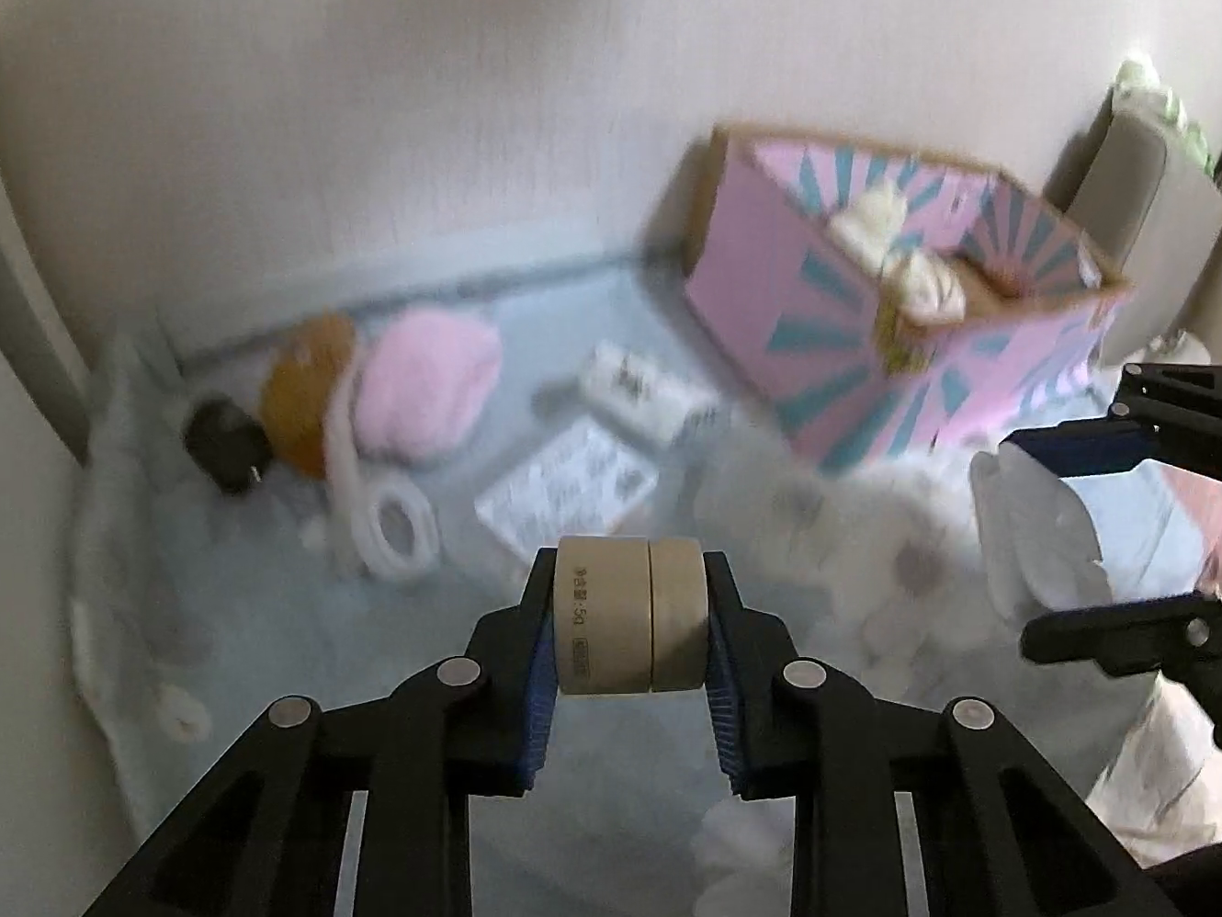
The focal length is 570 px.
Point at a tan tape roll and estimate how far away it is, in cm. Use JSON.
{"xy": [632, 615], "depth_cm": 10.1}
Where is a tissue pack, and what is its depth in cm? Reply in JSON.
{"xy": [639, 391], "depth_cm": 21.6}
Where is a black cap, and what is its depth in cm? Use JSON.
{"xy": [218, 438], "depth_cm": 17.5}
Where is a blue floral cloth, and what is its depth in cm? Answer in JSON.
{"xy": [283, 596], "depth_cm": 17.4}
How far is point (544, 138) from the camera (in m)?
0.23
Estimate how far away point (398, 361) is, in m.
0.21
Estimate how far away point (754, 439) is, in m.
0.26
